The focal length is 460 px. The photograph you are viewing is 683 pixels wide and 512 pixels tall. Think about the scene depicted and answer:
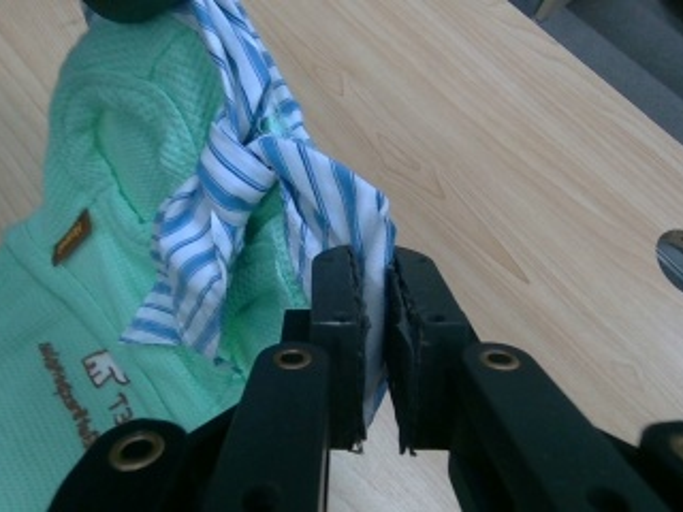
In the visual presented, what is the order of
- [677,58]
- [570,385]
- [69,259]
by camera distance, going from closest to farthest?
1. [69,259]
2. [570,385]
3. [677,58]

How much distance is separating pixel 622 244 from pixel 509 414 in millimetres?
285

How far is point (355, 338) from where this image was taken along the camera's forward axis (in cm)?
7.6

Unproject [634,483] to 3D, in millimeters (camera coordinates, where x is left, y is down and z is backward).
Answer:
(-31, 24, -49)

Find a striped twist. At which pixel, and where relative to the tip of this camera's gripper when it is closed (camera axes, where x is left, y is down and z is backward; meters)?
(246,150), offset (0.026, -0.031, 0.015)

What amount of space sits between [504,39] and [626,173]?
0.447ft

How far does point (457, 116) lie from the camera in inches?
12.55

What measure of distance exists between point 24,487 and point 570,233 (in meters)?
0.32

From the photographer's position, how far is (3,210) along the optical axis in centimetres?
24.0

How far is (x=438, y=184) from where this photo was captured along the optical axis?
0.959 ft

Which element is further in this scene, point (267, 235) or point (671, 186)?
point (671, 186)

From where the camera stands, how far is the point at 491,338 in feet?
0.84

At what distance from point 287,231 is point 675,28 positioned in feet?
5.41

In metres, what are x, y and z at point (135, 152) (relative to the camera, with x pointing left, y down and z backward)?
(0.064, -0.032, -0.143)

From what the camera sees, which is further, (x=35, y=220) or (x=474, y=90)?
(x=474, y=90)

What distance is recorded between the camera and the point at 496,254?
10.94 inches

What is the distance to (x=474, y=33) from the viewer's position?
1.173 ft

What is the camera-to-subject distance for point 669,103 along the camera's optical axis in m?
1.17
